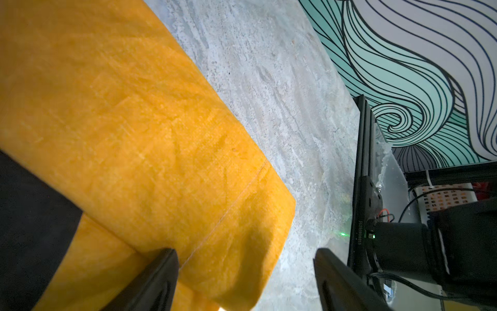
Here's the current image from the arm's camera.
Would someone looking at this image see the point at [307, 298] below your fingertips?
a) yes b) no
a
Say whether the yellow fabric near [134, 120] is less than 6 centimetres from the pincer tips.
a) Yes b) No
b
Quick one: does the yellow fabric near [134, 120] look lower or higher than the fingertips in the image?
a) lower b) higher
b
